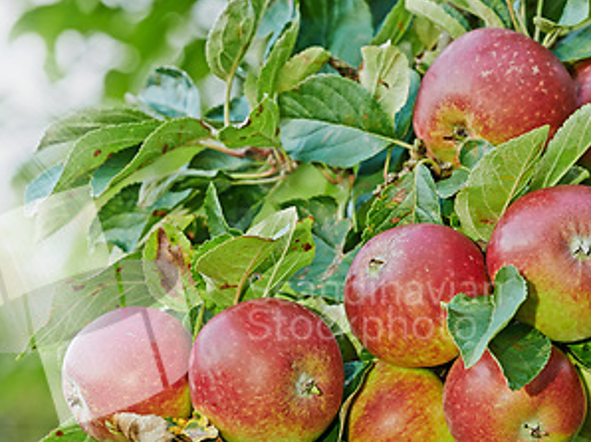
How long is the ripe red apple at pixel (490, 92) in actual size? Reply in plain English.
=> Roughly 7.4 cm at its longest.
